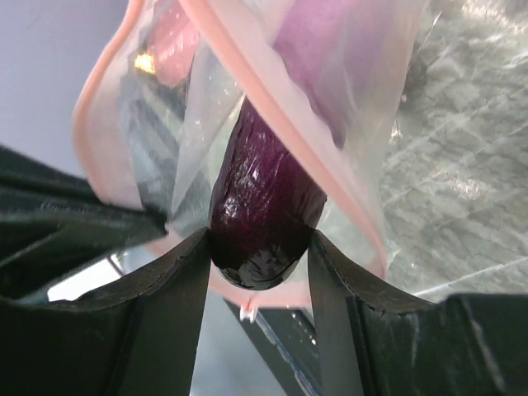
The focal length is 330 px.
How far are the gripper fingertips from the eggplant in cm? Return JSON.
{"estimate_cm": 3.4}

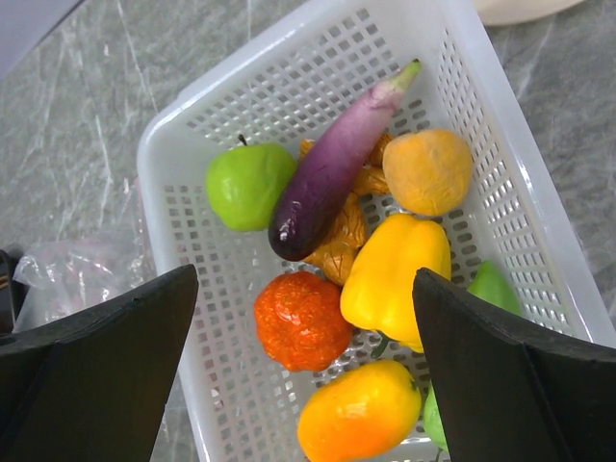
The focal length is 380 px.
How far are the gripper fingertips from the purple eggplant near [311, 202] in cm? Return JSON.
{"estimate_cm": 12.7}

